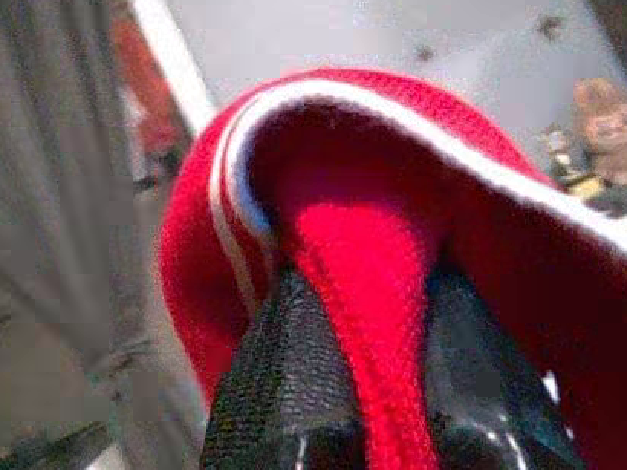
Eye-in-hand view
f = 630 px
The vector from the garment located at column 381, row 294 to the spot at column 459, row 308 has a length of nine millimetres.
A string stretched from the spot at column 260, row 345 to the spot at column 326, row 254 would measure twelve millimetres.
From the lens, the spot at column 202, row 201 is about eighty millimetres away.
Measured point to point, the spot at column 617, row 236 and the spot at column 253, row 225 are forty-one millimetres apart.
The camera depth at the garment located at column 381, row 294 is sixty-five millimetres.
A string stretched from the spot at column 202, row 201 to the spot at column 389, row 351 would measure thirty-two millimetres.
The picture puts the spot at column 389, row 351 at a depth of sixty-two millimetres.
